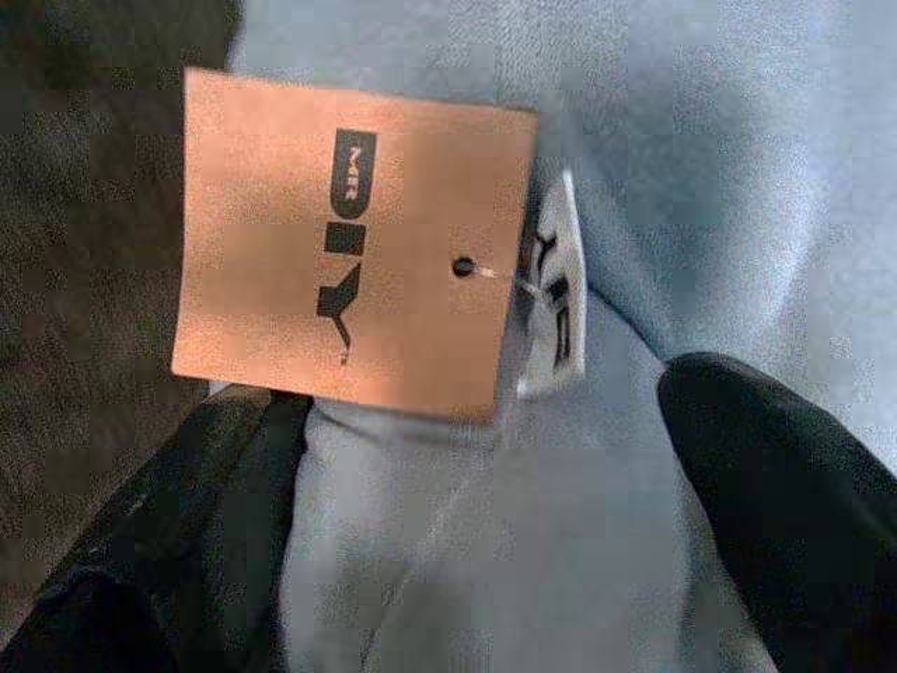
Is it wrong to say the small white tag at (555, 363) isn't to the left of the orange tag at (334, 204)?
no
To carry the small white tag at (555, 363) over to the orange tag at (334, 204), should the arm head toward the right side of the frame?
no
